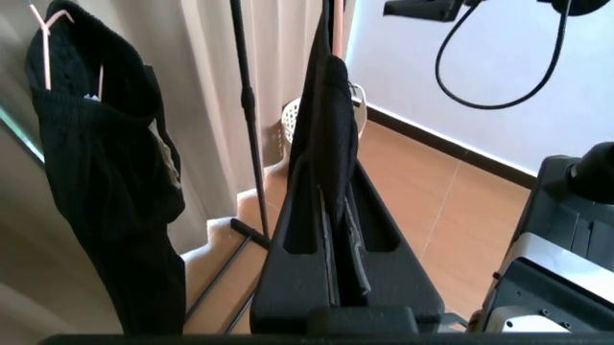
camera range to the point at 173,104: 83.5cm
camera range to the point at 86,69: 43.9cm
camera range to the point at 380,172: 167.4cm
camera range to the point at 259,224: 143.6cm
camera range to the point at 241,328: 115.2cm
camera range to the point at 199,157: 105.6cm
